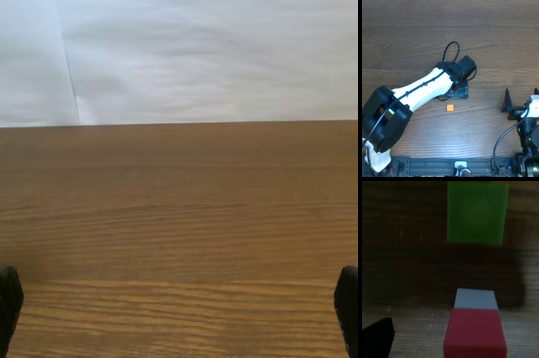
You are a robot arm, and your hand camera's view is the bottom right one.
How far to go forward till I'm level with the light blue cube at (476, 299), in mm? Approximately 11 millimeters
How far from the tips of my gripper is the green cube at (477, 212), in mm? Approximately 67 millimeters
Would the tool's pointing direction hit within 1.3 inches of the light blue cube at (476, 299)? Yep
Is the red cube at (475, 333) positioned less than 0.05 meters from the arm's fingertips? Yep
